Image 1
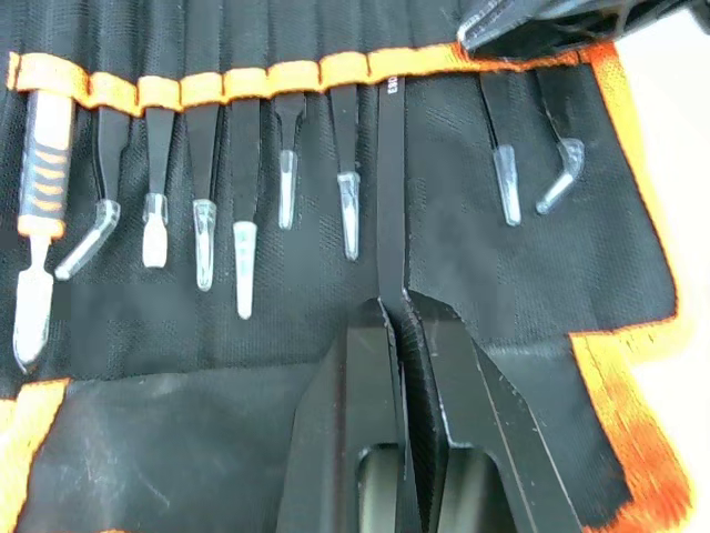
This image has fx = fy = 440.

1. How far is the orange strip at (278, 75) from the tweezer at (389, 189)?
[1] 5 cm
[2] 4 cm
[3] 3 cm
1
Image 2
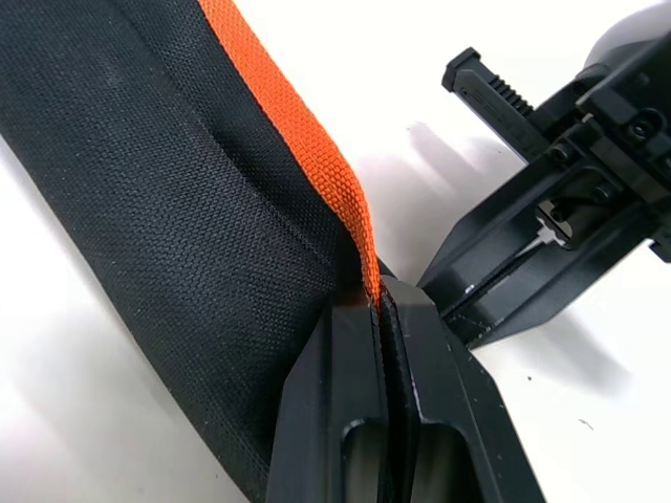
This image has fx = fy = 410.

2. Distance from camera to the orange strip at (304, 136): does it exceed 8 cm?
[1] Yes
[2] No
1
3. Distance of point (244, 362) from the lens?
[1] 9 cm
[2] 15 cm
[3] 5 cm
1
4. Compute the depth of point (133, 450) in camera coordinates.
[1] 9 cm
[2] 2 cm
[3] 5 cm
1
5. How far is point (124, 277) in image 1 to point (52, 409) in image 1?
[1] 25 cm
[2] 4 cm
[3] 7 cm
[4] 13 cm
2
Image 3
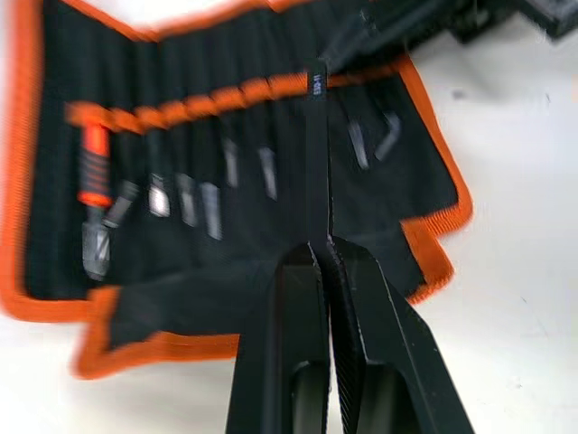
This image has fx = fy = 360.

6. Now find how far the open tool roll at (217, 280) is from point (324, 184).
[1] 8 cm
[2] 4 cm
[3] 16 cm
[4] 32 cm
1
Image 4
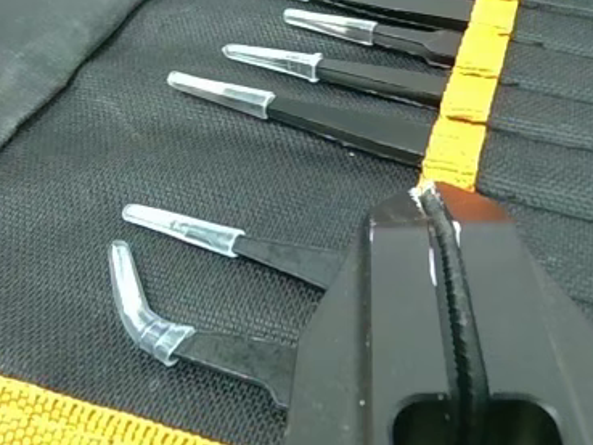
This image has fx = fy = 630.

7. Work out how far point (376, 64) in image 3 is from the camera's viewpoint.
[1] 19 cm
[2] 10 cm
1
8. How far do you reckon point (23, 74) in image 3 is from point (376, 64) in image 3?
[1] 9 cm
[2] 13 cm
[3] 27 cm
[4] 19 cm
4
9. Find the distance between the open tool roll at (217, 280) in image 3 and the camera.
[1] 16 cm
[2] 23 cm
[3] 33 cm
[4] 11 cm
1
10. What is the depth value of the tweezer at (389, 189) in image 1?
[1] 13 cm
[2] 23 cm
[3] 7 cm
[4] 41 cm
1
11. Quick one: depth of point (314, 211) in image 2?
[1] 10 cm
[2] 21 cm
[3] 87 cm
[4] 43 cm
1
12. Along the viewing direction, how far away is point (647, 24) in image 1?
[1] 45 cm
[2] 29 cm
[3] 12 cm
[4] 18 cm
3
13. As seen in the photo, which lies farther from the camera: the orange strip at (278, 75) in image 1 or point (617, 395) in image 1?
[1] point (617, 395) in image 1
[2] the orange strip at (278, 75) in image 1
2
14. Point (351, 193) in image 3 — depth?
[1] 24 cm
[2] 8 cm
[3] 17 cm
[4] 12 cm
3
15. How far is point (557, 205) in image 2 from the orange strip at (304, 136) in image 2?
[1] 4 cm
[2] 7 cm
2
